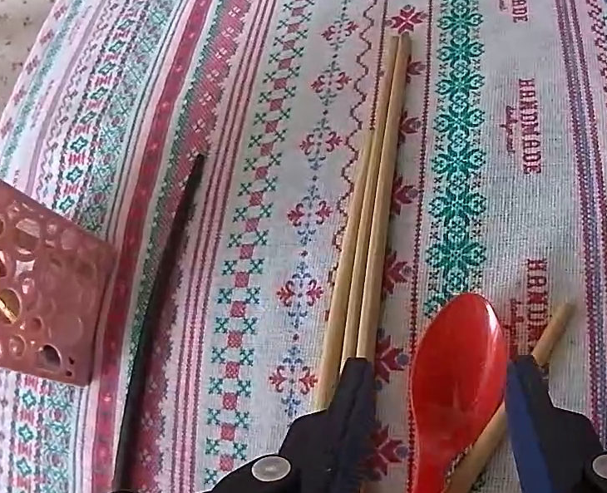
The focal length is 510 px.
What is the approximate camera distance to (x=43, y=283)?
0.194m

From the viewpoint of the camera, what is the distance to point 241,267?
0.191 meters

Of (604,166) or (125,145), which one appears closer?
(604,166)

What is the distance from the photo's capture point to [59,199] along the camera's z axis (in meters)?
0.272

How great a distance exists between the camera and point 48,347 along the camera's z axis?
19.5 cm

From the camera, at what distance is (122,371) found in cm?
20.4

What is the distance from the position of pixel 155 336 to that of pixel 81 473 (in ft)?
0.250

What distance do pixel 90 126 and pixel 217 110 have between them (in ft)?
0.316

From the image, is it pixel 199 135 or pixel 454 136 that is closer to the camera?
pixel 454 136

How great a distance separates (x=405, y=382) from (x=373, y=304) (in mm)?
26

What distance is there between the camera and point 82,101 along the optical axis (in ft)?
0.962

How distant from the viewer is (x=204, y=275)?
19.9cm

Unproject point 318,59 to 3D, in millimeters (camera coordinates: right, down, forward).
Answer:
(3, -80, 213)

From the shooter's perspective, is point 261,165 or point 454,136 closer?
point 454,136

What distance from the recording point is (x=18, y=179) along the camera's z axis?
299mm

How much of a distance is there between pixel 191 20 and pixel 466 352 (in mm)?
233

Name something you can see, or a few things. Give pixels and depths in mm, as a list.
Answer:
- bamboo chopsticks (376, 189): 171 mm
- black chopstick (158, 305): 206 mm
- red spoon (453, 388): 138 mm

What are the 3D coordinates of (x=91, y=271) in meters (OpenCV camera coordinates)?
(-0.097, 0.011, 0.218)
